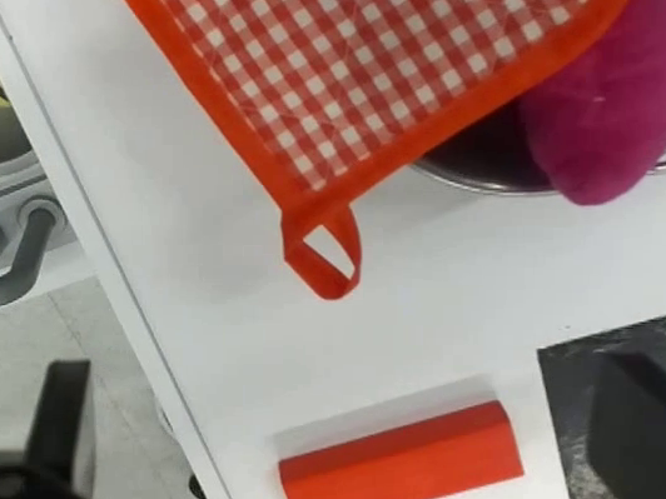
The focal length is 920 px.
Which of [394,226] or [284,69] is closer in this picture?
[284,69]

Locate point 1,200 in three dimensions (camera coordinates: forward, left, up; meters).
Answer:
(0.688, 0.257, 0.039)

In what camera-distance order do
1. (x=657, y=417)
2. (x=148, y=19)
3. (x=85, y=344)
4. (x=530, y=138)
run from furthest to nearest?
1. (x=85, y=344)
2. (x=530, y=138)
3. (x=148, y=19)
4. (x=657, y=417)

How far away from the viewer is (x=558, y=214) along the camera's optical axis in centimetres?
33.6

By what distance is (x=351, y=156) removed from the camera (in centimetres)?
25.2

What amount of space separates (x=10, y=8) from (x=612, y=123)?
181 millimetres

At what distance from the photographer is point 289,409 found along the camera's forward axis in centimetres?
36.2

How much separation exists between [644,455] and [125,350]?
3.858 feet

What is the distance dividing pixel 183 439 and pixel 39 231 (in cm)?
34.8

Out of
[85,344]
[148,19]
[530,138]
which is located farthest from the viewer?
[85,344]

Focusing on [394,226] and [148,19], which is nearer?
[148,19]

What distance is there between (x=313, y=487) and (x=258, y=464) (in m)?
0.025

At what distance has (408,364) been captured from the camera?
35.8 cm

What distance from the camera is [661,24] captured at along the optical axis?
0.793ft

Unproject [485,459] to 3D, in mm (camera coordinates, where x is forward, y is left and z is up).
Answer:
(362, -57, -81)

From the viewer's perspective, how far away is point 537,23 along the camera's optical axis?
239 millimetres

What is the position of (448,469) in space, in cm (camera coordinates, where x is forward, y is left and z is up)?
(36.3, -4.4, -8.5)

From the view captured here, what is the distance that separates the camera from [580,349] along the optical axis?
360mm

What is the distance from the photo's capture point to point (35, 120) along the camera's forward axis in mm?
298

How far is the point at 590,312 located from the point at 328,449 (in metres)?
0.111

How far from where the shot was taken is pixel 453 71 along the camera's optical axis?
0.801 feet

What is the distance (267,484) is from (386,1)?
21.4cm

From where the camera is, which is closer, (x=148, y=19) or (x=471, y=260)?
(x=148, y=19)
